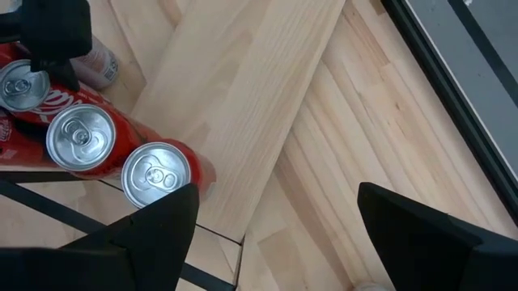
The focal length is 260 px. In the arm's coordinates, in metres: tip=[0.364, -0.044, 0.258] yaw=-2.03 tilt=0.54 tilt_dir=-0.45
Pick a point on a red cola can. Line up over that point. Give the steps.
Red cola can: pixel (94, 137)
Where the gripper would land: (266, 194)
Error right in the image: about -0.142 m
Error up in the image: about 0.044 m
Image right, in the arm's axes = (cos(yaw), sin(yaw)) = (cos(-2.03), sin(-2.03)) = (-0.443, -0.896)
Image up, in the arm's axes = (-sin(yaw), cos(yaw)) = (0.896, -0.443)
Move = error right * image right + error up * image up = -0.142 * (-0.443, -0.896) + 0.044 * (0.896, -0.443) = (0.102, 0.108) m
Goal = tip + move = (0.364, -0.044) + (0.102, 0.108) = (0.466, 0.064) m
Distance to move = sqrt(0.102^2 + 0.108^2) = 0.149 m
Lined up before moving (within 0.02 m)? 0.149 >= 0.02, so no
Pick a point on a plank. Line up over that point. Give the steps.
Plank: pixel (220, 100)
Where the gripper would land: (266, 194)
Error right in the image: about -0.061 m
Error up in the image: about 0.121 m
Image right, in the arm's axes = (cos(yaw), sin(yaw)) = (cos(-2.03), sin(-2.03)) = (-0.443, -0.896)
Image up, in the arm's axes = (-sin(yaw), cos(yaw)) = (0.896, -0.443)
Move = error right * image right + error up * image up = -0.061 * (-0.443, -0.896) + 0.121 * (0.896, -0.443) = (0.135, 0.001) m
Goal = tip + move = (0.364, -0.044) + (0.135, 0.001) = (0.499, -0.043) m
Distance to move = sqrt(0.135^2 + 0.001^2) = 0.135 m
Lined up before moving (within 0.02 m)? 0.135 >= 0.02, so no
